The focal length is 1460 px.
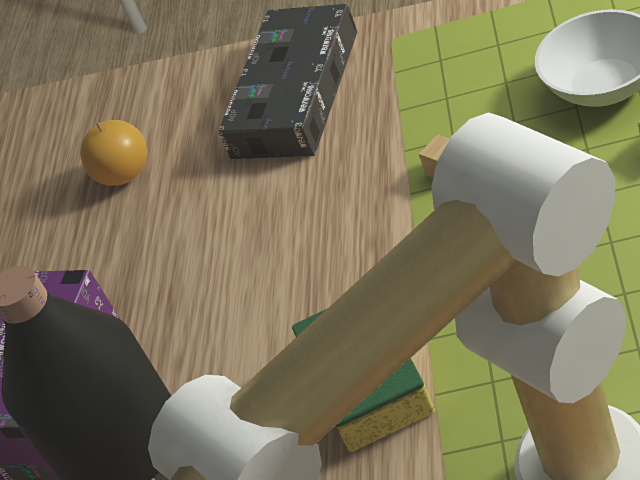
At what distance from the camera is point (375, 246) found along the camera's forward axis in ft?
3.970

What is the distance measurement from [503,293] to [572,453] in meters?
0.149

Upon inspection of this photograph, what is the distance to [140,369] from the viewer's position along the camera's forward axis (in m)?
0.883

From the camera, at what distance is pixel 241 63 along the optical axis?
4.704ft

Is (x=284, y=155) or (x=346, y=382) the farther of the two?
(x=284, y=155)

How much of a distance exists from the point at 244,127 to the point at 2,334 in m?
0.293

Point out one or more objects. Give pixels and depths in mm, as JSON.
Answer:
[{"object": "bowl", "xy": [592, 58], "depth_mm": 1274}]

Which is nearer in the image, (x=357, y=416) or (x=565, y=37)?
(x=357, y=416)

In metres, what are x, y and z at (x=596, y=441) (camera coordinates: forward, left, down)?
(0.925, -0.175, 0.127)

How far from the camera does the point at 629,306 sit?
108.7 cm

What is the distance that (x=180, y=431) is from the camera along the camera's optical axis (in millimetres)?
833

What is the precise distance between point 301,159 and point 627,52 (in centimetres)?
30.0

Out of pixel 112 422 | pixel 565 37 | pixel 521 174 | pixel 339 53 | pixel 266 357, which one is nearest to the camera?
pixel 521 174

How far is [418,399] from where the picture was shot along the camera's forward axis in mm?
1059

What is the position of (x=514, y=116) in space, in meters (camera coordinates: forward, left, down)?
(1.264, -0.168, -0.107)

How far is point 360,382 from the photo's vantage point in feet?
2.668

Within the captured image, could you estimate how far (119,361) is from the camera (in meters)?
0.867

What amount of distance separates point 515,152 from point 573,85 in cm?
49.6
